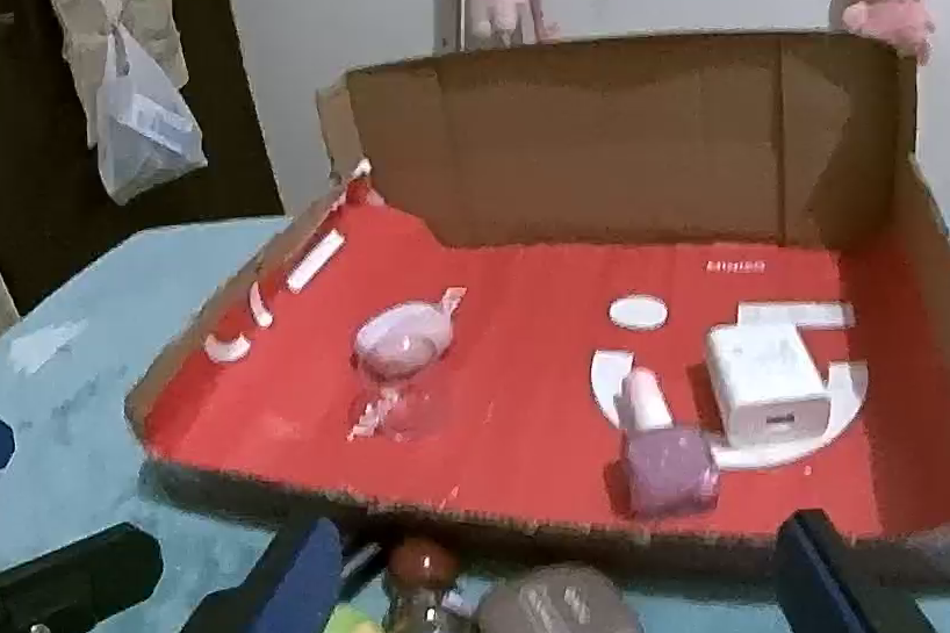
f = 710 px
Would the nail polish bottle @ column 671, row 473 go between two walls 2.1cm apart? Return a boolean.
False
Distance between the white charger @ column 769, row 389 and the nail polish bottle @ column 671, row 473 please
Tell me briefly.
It comes to 5.9cm.
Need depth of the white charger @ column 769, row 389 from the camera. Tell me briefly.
Around 29.2cm.
